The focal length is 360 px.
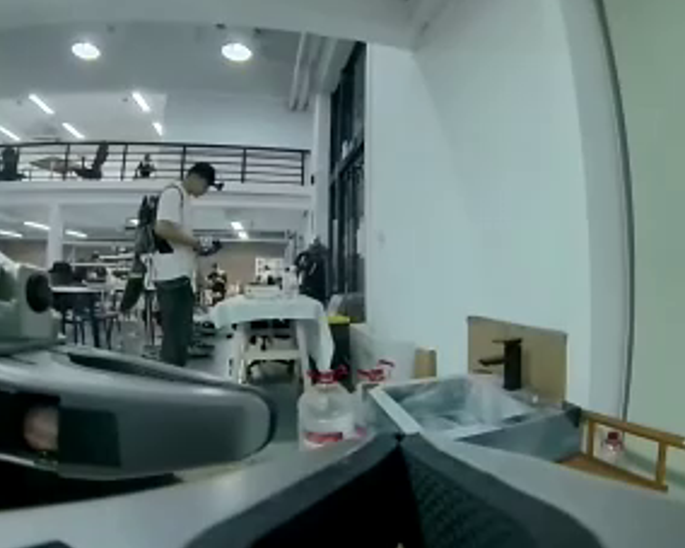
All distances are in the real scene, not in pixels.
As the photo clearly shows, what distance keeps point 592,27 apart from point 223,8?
1.897 metres

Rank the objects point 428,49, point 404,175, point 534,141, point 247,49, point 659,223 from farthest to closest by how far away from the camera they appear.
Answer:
1. point 247,49
2. point 404,175
3. point 428,49
4. point 534,141
5. point 659,223

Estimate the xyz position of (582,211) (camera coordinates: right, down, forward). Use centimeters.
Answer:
(70.8, -18.3, 91.0)

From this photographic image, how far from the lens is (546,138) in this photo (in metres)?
1.045

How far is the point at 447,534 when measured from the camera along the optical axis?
0.252 feet

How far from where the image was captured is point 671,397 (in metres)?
0.747

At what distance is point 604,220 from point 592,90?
0.439m

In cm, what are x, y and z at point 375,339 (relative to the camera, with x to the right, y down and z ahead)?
(22.2, 45.7, 250.0)

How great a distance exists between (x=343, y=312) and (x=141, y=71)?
5.608 meters

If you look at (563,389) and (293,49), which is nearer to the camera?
(563,389)

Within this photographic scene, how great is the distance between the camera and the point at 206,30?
532.6 centimetres

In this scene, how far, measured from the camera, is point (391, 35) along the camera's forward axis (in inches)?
78.93

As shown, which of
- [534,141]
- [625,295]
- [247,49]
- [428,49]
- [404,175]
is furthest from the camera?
[247,49]

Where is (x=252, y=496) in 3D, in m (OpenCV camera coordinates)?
(-0.020, 0.047, 0.072)

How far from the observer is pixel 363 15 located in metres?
1.904

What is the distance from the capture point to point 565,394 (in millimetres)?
970

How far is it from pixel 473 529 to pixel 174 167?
737.2 cm

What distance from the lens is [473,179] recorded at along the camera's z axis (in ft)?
4.985

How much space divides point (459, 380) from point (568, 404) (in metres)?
0.452

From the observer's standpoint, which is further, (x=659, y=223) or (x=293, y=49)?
(x=293, y=49)

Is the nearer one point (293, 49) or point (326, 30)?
point (326, 30)

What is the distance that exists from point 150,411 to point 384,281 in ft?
8.847

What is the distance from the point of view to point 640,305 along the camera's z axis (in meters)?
0.869
